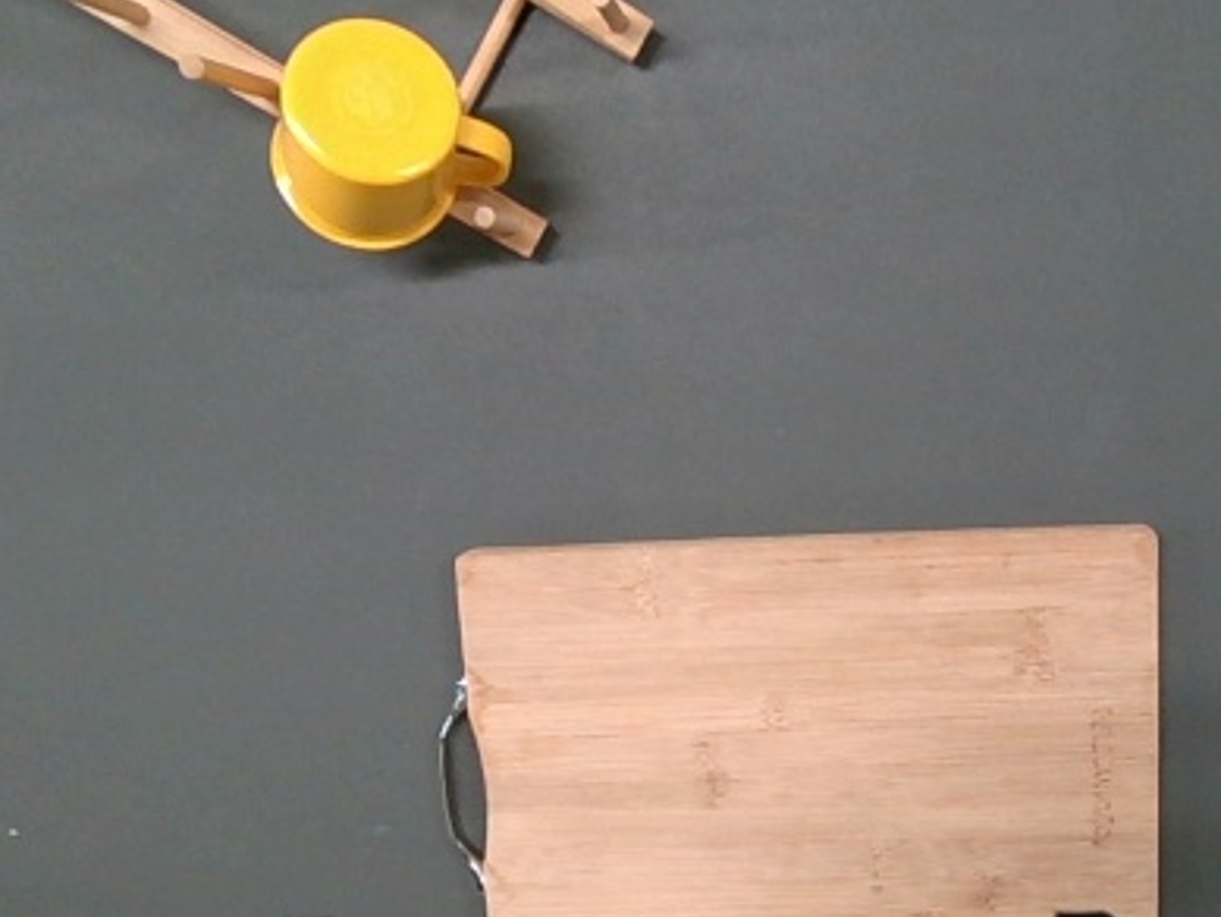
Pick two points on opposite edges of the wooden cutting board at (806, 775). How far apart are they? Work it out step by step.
Actual size: about 32.4 cm
Edges: (486, 784), (1157, 767)
Size in the image = sqrt((1157 - 486)^2 + (784 - 767)^2) = 671 px
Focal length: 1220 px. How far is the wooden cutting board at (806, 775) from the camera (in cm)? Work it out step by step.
Depth = focal length * actual size / size in the image = 1220 * 32.4 / 671 = 58.9 cm
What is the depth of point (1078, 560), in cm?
56.1
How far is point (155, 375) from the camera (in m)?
0.591
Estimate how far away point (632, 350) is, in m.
0.573
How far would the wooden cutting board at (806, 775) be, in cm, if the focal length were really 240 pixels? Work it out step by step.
Depth = focal length * actual size / size in the image = 240 * 32.4 / 671 = 11.6 cm
